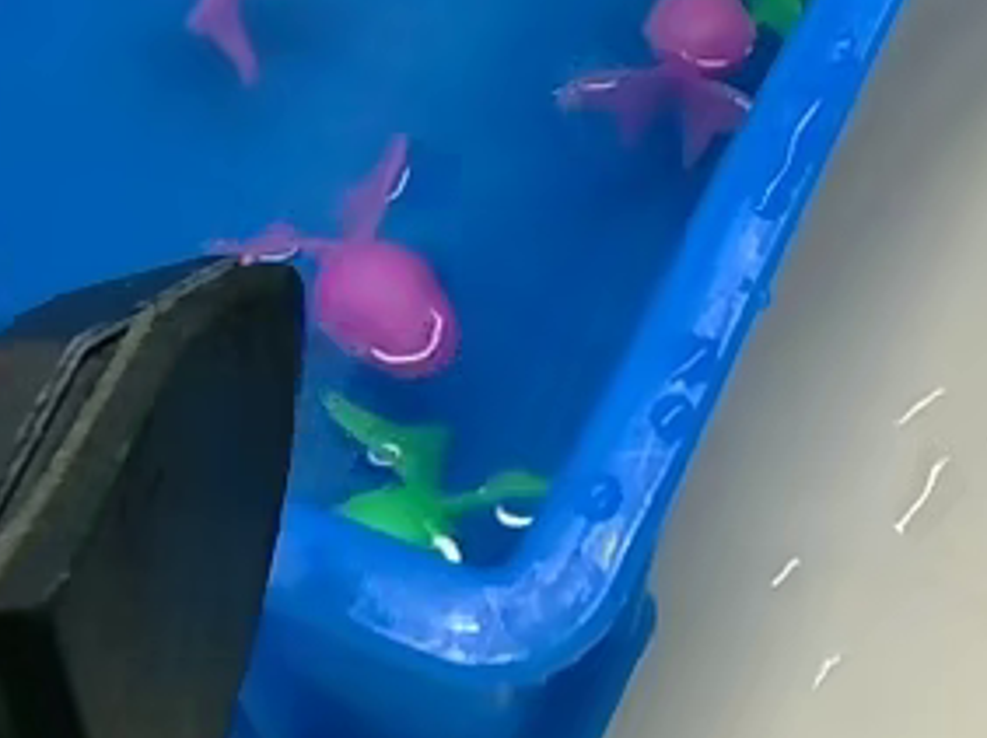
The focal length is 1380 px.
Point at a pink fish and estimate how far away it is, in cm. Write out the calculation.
Position in the image: (698, 29)
Opposite edges: (620, 135), (748, 15)
Apparent size = √((748 - 620)² + (135 - 15)²) = 175 px
Actual size ≈ 3.2 cm
Distance = focal length · actual size / apparent size = 1380 · 3.2 / 175 = 25.2 cm
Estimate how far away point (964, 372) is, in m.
0.240
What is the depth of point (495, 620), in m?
0.118
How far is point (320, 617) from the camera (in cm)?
11.5
